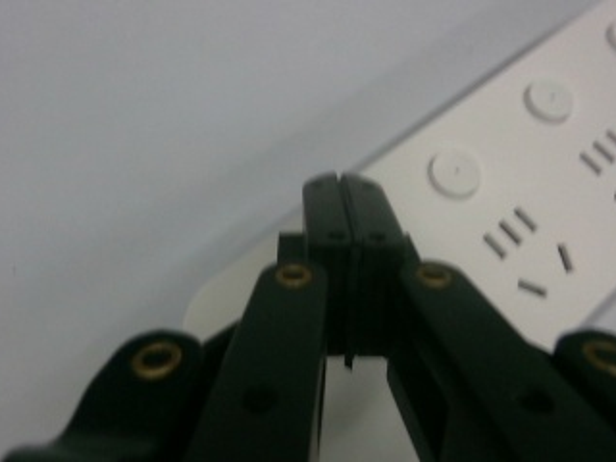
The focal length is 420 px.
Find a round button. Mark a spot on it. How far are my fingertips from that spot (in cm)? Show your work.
Where the fingertips would meet: at (328, 213), depth ≈ 10.8 cm
Round button: at (453, 166), depth ≈ 11.9 cm
Forward = object depth - fingertip depth = 11.9 - 10.8 = 1.1 cm
Right of the fingertips ≈ 3.6 cm
Down from the fingertips ≈ -1.4 cm
Straight-line distance = √(forward² + right² + down²) = √(1.1² + 3.6² + (-1.4)²) = 4.0 cm
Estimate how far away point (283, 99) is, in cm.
16.3
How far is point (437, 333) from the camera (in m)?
0.06
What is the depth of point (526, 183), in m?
0.12
